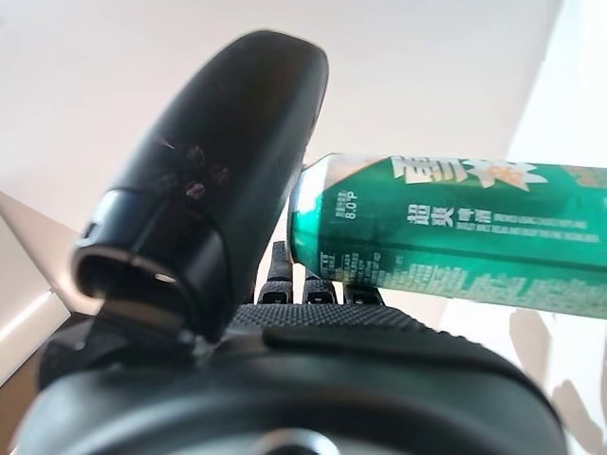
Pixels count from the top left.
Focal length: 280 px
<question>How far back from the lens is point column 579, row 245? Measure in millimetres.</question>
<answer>102</answer>
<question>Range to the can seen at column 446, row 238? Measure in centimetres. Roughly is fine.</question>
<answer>11</answer>
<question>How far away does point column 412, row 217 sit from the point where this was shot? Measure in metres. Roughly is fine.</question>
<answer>0.11</answer>
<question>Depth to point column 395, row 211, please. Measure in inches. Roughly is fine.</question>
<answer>4</answer>
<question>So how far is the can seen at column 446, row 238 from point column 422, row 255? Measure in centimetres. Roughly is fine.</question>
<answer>1</answer>
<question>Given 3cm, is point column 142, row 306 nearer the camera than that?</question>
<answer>no</answer>
